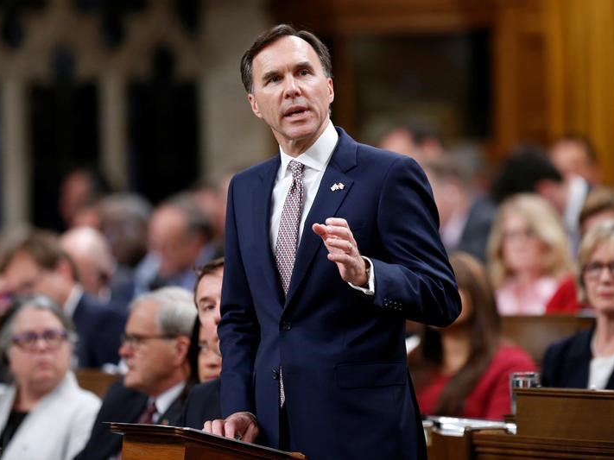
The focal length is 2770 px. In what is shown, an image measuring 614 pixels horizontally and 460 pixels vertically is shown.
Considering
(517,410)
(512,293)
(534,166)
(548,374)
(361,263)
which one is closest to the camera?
(361,263)

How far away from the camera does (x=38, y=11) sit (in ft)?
86.8

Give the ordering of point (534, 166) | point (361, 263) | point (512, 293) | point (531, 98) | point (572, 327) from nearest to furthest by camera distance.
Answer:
point (361, 263) → point (572, 327) → point (512, 293) → point (534, 166) → point (531, 98)

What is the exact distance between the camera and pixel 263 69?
272 inches

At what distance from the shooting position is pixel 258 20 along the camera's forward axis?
26.4 m

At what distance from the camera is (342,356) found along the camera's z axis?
21.7 ft

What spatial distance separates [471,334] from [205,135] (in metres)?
15.3

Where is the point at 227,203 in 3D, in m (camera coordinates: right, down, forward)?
(-0.21, -0.07, 7.33)

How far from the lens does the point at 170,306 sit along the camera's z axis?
34.3 ft

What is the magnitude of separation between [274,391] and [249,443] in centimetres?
47

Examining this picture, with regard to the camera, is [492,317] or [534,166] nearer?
[492,317]

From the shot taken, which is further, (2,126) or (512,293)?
(2,126)

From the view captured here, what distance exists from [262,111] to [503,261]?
8.19 meters

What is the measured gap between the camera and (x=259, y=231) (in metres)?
6.98

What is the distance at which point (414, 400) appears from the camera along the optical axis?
22.7ft

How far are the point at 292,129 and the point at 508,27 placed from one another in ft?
62.7

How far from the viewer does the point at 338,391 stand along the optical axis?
6.63m

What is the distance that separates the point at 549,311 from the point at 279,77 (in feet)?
24.2

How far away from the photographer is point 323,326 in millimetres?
6680

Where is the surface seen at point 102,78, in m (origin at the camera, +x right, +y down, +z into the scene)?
(-1.99, -1.47, 26.86)

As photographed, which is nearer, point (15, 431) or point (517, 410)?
point (517, 410)

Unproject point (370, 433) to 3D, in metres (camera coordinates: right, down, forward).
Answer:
(0.15, 0.49, 6.64)

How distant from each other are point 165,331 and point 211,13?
16.5 meters
